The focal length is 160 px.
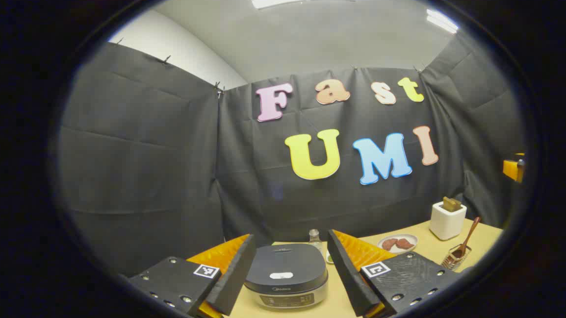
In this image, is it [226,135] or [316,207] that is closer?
[316,207]

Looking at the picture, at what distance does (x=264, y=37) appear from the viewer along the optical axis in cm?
175.4

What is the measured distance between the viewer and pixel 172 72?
2.614 feet

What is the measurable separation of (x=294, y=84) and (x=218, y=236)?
1.443 meters

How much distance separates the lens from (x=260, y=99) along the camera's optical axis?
3.820 feet

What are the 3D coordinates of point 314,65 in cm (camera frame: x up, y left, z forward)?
(202.7, -58.2, 243.7)

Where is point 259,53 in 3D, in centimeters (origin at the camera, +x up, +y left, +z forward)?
(211.7, 45.4, 214.5)

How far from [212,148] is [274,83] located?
80.4 cm

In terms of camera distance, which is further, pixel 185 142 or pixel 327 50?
pixel 327 50

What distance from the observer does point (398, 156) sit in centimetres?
80.2

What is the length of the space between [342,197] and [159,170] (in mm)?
1091

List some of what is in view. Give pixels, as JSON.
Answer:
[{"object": "dark rice cooker", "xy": [286, 281]}, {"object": "holder", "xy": [456, 257]}]

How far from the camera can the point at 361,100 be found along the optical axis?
3.120ft

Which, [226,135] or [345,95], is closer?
[345,95]

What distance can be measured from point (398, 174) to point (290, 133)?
783 mm

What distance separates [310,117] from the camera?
102.2 centimetres

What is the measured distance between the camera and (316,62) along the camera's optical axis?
2357 mm

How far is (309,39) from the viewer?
1.756m
